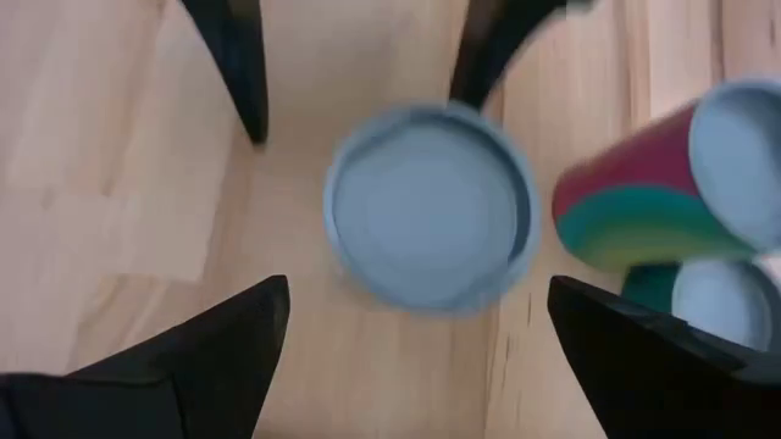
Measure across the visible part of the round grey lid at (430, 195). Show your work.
Real size ≈ 6.1 cm
Endpoints: (424, 106), (438, 309)
Apparent size = √((438 - 424)² + (309 - 106)²) = 203 px
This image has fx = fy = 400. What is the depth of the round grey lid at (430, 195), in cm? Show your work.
Depth = focal length · real size / apparent size = 400 · 6.1 / 203 = 12.0 cm
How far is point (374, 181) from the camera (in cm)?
12.0
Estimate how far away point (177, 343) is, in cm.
6.6
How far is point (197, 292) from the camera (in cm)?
17.8
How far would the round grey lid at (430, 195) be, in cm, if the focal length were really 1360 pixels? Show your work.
Depth = focal length · real size / apparent size = 1360 · 6.1 / 203 = 40.9 cm
